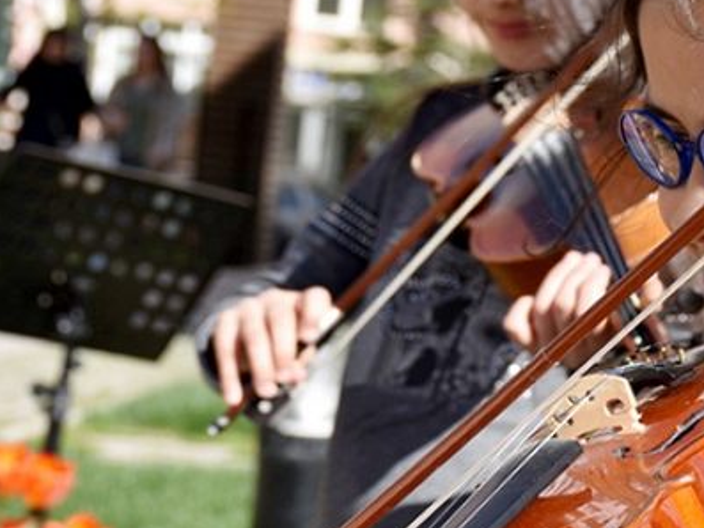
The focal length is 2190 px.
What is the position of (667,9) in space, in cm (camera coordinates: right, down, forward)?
(24, -19, 165)

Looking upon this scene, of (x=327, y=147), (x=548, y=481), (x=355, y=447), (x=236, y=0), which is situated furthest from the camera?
(x=327, y=147)

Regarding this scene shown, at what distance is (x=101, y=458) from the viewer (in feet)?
22.2

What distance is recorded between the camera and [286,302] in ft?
7.91

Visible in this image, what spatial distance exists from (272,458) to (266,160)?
1295 cm

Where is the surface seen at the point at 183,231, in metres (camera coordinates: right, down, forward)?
(-0.32, -0.06, 4.11)

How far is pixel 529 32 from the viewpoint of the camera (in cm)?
237

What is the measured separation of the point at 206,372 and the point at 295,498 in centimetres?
159

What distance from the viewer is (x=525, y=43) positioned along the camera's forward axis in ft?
7.78

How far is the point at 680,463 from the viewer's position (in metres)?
1.50

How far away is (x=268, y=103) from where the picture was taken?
55.9ft

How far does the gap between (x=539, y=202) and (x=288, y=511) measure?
2027 millimetres

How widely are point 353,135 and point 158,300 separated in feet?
68.0

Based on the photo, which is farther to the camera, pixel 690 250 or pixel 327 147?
pixel 327 147

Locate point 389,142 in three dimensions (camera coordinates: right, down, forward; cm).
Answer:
(5, -15, 275)

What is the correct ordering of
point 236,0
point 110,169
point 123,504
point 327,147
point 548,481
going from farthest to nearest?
point 327,147, point 236,0, point 123,504, point 110,169, point 548,481

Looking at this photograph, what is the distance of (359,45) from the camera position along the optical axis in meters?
22.3

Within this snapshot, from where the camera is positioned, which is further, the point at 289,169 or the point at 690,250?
the point at 289,169

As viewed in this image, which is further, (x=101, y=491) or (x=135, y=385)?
(x=135, y=385)

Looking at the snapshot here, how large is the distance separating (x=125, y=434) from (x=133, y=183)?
3429 mm

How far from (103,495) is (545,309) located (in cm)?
406

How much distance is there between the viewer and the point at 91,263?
4269 mm

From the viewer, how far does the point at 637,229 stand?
6.97ft
